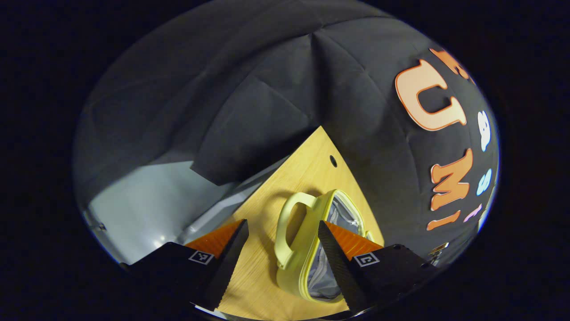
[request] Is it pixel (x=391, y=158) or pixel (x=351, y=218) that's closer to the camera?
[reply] pixel (x=351, y=218)
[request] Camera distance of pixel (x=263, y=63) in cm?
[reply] 41.0 cm
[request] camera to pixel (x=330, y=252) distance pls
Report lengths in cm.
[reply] 9.4 cm
